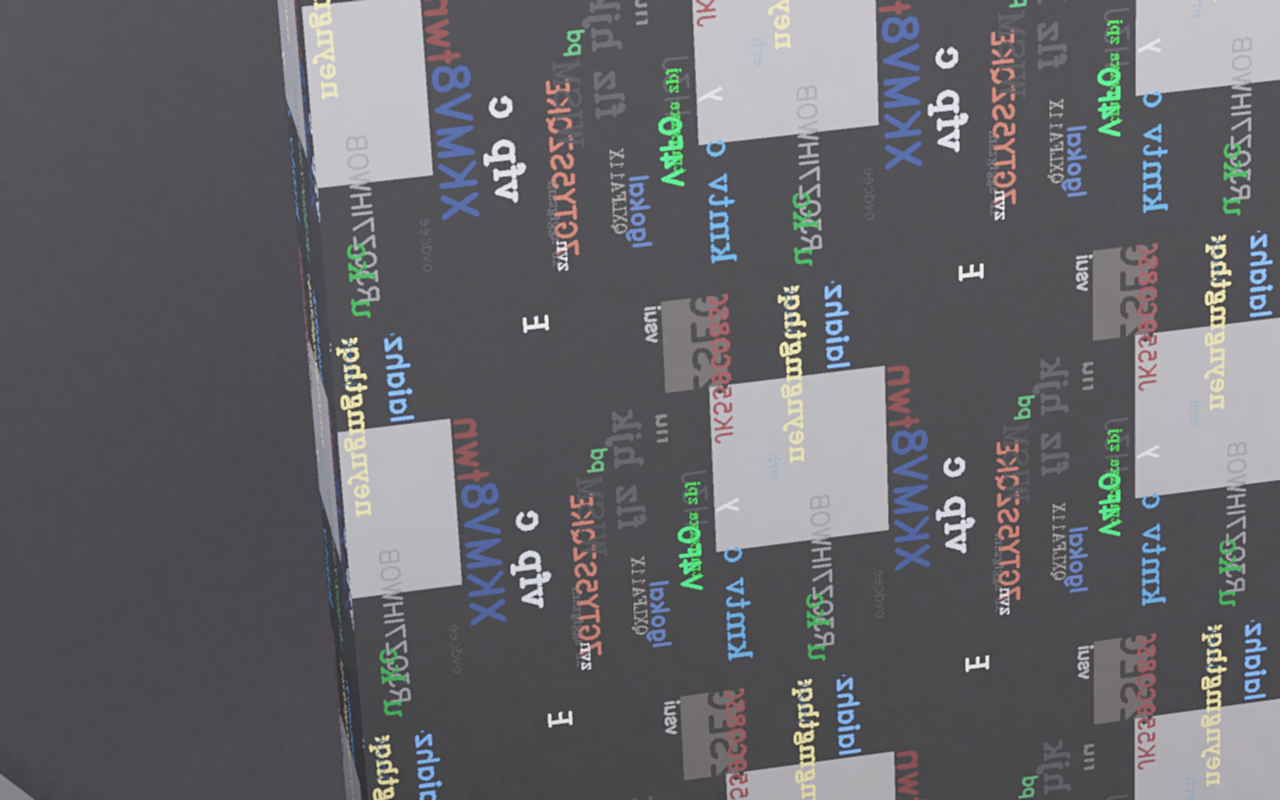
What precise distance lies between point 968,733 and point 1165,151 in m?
0.12

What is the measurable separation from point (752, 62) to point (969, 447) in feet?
0.30

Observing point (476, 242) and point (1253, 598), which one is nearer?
point (476, 242)

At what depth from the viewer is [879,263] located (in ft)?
2.62

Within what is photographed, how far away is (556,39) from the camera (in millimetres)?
767

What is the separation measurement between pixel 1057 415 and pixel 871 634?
0.06 metres

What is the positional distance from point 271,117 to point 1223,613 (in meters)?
0.28

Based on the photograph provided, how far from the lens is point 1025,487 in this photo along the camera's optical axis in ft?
2.70

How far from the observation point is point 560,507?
31.68 inches

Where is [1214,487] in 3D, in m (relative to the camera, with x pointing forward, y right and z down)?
(0.830, 0.112, 0.017)

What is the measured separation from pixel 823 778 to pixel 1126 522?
7.8 centimetres

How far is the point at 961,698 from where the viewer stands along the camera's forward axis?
33.00 inches

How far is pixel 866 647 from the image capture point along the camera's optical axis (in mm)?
830

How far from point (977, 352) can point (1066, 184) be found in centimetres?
3.7

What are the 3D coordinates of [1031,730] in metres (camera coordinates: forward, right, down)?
(0.844, 0.078, 0.066)

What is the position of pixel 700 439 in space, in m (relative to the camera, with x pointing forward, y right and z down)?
(0.805, 0.011, 0.007)

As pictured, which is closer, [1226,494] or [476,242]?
[476,242]

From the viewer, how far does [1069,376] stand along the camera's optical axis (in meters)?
0.81

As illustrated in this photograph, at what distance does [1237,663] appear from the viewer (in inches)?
33.36

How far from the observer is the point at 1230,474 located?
0.83m
